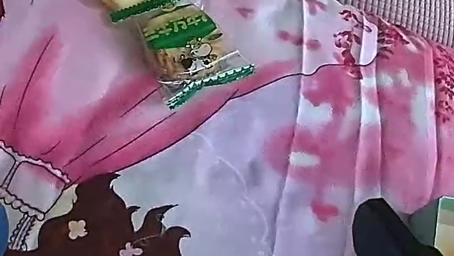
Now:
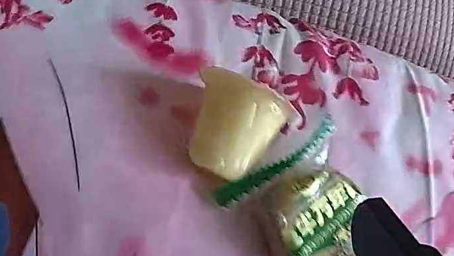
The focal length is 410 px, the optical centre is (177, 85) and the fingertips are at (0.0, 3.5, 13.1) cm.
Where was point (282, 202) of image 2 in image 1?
[149, 17]
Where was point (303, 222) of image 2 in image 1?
[162, 28]
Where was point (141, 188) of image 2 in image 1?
[68, 10]
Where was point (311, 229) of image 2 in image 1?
[167, 32]
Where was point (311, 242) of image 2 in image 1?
[165, 40]
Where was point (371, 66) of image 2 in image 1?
out of view
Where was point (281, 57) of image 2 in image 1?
out of view
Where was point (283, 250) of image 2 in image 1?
[149, 49]
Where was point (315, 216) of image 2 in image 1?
[171, 25]
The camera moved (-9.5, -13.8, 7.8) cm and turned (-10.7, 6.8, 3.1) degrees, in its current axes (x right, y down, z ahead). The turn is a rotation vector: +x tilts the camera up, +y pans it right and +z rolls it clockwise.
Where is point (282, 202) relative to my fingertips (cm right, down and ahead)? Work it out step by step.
Same point in image 1: (149, 17)
Lens distortion: small
With the camera's turn undone = (149, 17) rotated by (10.7, -6.8, -3.1) degrees = (91, -64)
Shift in y = -64 - 202 = -266 px
Pixels from centre = -64 - 85 = -149 px
Depth = (focal length * move down - pixels from centre * move ahead) / shift = (410 * (-13.8) - (-149) * 7.8) / (-266) = (-5658 - (-1162.2)) / (-266) = -4495.8 / (-266) = 16.9 cm
Right of the camera ~ 4.6 cm
Down from the camera ~ 5.1 cm
Offset = (right, down, depth) - fingertips = (4.6, 5.1, 16.9) - (0.0, 3.5, 13.1) = (4.6, 1.6, 3.8) cm
Between the fingers? no
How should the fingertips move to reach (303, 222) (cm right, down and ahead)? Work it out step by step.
Same point in image 1: (162, 28)
Lens distortion: noticeable, but triangulation still works here
With the camera's turn undone = (162, 28) rotated by (10.7, -6.8, -3.1) degrees = (105, -52)
Shift in y = -52 - 222 = -274 px
Pixels from centre = -52 - 85 = -137 px
Depth = (focal length * move down - pixels from centre * move ahead) / shift = (410 * (-13.8) - (-137) * 7.8) / (-274) = (-5658 - (-1068.6)) / (-274) = -4589.4 / (-274) = 16.7 cm
Right of the camera ~ 5.6 cm
Down from the camera ~ 6.1 cm
Offset = (right, down, depth) - fingertips = (5.6, 6.1, 16.7) - (0.0, 3.5, 13.1) = (5.6, 2.6, 3.6) cm
Between the fingers? no
